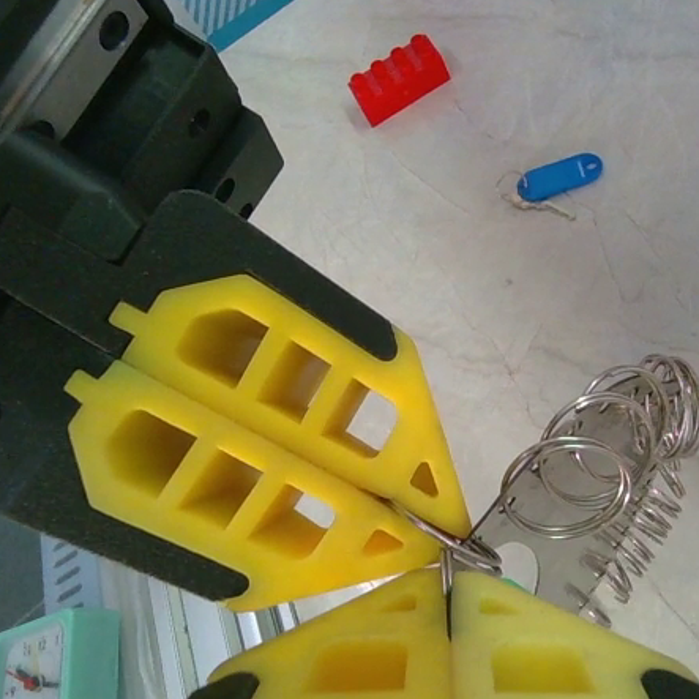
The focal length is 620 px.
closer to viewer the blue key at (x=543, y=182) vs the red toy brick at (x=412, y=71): blue key
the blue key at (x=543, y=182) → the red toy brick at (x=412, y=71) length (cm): 13.6
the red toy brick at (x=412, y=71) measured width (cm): 3.5
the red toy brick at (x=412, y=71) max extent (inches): 2.5
